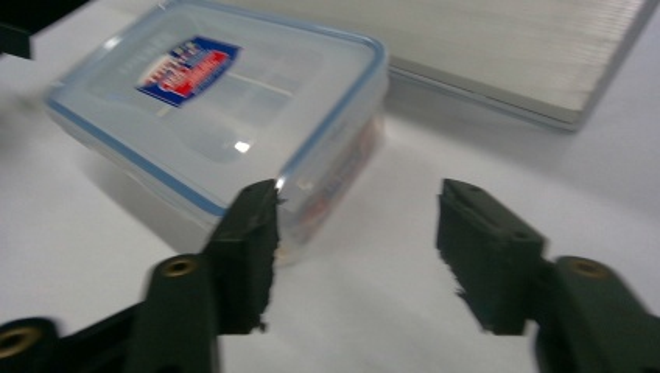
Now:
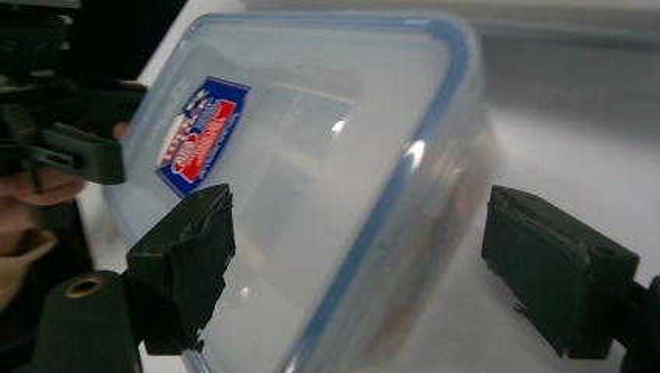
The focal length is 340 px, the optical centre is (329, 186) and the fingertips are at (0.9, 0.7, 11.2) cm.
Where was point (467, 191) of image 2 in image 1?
[367, 138]
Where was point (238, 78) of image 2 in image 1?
[228, 41]
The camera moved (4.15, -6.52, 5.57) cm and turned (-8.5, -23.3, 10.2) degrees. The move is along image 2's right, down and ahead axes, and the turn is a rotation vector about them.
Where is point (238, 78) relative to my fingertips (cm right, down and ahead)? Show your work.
Match in image 1: (228, 41)
Lens distortion: small
With the camera's turn undone = (228, 41) rotated by (8.5, 23.3, -10.2) degrees = (338, -5)
Disparity in x = 338 - 238 = 100 px
Pixels from centre = 338 - 329 = 9 px
Depth = (focal length * move right - pixels from centre * move ahead) / disparity = (340 * 4.15 - 9 * 5.57) / 100 = (1411 - 50.13) / 100 = 1360.87 / 100 = 13.6 cm
Right of the camera = (x - centre x) * depth / focal length = (238 - 329) * 13.6 / 340 = -3.6 cm
Down from the camera = (y - centre y) * depth / focal length = (78 - 186) * 13.6 / 340 = -4.3 cm
From the fingertips = (right, down, depth) - fingertips = (-3.6, -4.3, 13.6) - (0.9, 0.7, 11.2) = (-4.5, -5.0, 2.4) cm
If I closed now, would that point be between the fingertips? no
